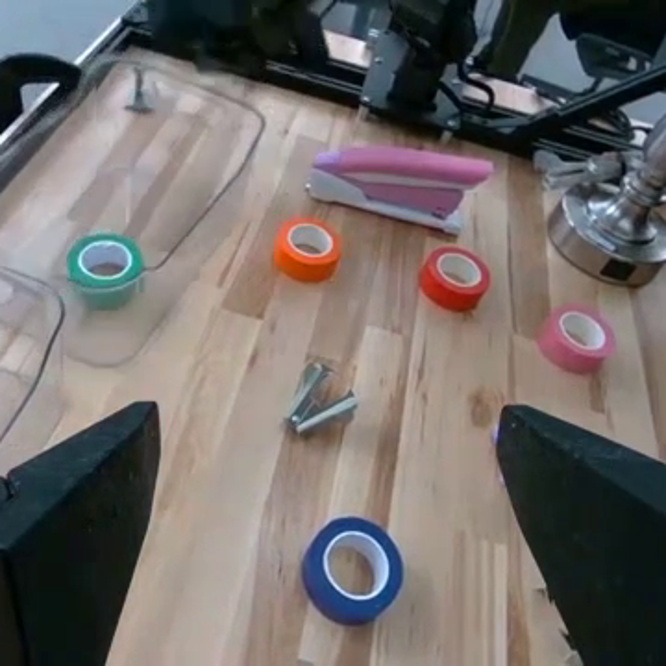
To centre the green tape roll in the photo, should the camera be panned left or right?

left

Does the green tape roll come after or before the image centre in a right-to-left scan?

after

If rows were numbered upward starting from the bottom edge, which of the white inner core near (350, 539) or the green tape roll would be in a lower-numbered row?

the white inner core

